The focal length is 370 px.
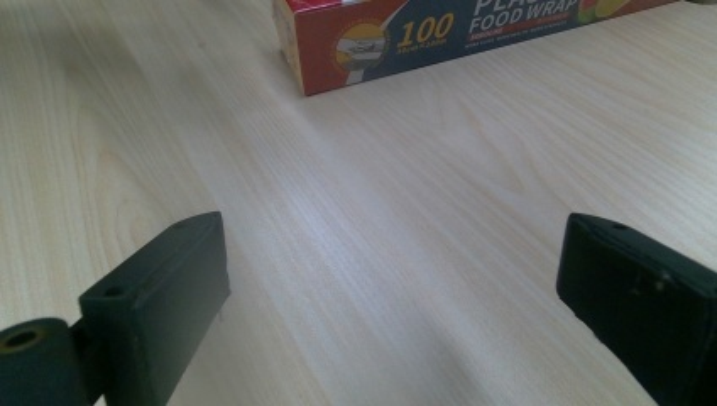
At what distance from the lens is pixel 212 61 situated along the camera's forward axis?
0.236 m

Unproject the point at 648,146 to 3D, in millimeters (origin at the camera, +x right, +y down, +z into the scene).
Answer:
(164, -32, 205)

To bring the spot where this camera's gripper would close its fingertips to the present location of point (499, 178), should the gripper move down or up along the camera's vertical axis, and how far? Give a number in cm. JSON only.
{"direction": "up", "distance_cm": 1.9}

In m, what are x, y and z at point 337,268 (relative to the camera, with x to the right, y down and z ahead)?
(-0.009, 0.029, 0.163)

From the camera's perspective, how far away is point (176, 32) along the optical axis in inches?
9.93

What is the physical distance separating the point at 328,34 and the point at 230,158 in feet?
0.279

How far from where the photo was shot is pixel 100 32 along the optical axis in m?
0.250

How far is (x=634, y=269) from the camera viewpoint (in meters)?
0.066

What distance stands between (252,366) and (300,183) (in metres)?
0.086

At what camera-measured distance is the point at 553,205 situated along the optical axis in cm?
18.2

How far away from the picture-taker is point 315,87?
0.218 metres

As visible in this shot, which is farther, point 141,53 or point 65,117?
point 141,53

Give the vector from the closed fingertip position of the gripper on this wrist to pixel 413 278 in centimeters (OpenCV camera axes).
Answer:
(1.5, 2.7, 4.8)

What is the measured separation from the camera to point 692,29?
0.873 feet

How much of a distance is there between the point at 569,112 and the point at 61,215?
0.278 metres

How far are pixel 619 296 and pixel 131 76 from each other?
266 millimetres

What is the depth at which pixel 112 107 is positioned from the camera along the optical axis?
0.213m

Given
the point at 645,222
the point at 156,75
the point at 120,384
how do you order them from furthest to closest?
the point at 156,75 > the point at 645,222 > the point at 120,384

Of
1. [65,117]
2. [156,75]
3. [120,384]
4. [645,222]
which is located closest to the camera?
[120,384]

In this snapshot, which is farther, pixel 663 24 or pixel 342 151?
pixel 663 24

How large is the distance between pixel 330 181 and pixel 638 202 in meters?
0.156

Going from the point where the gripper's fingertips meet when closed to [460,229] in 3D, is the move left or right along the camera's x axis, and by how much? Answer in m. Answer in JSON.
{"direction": "right", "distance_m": 0.040}

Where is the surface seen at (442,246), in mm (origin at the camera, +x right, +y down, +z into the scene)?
(39, 20, 169)

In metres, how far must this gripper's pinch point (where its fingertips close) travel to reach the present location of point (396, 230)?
0.062

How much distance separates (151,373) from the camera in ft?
0.209

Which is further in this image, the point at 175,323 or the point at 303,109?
the point at 303,109

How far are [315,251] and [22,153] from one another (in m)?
0.168
